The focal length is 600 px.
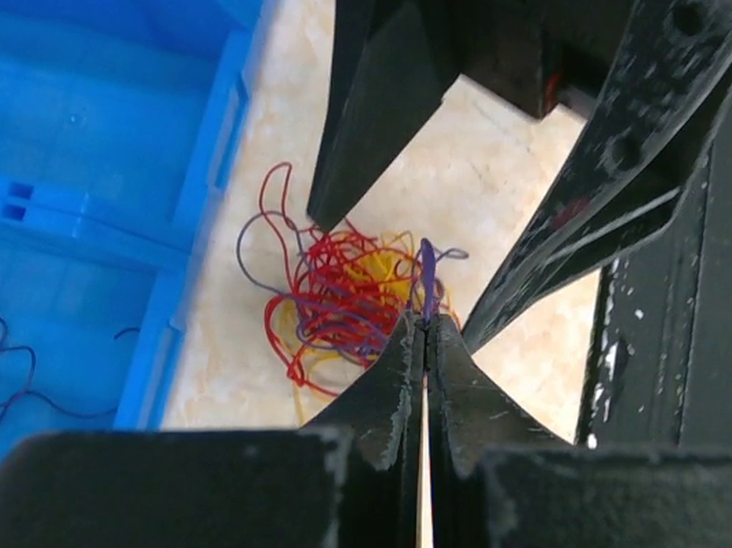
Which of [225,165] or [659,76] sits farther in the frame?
[225,165]

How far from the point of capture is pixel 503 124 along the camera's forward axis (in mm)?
417

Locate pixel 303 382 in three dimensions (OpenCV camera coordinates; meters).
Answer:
(-0.038, 0.069, 0.390)

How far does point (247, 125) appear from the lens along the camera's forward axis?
415mm

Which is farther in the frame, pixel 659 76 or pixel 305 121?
pixel 305 121

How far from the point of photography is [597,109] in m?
0.13

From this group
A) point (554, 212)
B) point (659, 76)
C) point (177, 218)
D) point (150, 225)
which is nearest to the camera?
point (659, 76)

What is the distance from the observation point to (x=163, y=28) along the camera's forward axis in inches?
15.25

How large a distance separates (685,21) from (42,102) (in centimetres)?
41.9

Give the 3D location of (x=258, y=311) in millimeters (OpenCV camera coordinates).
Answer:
(-69, 24, 398)

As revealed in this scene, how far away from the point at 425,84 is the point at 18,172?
316mm

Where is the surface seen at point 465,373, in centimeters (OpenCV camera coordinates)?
(1.7, 1.7, 10.2)

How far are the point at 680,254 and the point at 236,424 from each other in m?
0.32

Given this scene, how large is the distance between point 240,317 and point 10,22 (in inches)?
10.06

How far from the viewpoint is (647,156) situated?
0.416ft

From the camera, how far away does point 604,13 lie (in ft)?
0.45

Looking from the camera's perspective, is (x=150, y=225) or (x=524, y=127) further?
(x=524, y=127)

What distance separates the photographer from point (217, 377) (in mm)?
392

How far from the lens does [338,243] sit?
0.40m

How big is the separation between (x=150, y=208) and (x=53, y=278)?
7.3 centimetres

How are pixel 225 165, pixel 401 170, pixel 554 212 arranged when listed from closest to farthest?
pixel 554 212, pixel 225 165, pixel 401 170

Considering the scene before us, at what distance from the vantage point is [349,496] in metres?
0.04

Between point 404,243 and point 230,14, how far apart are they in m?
0.18
